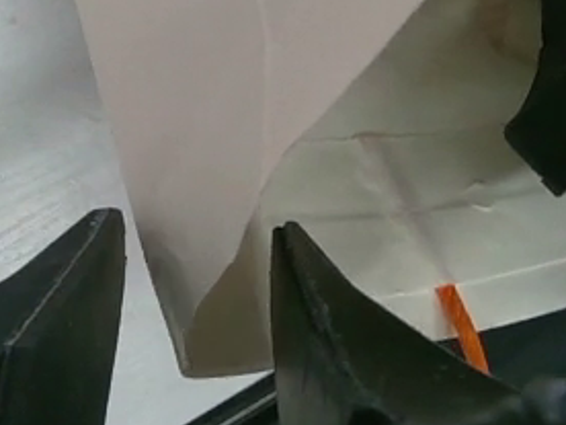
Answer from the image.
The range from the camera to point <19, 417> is 3.0 inches.
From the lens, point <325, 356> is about 3.4 inches away.
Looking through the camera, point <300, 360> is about 3.3 inches away.
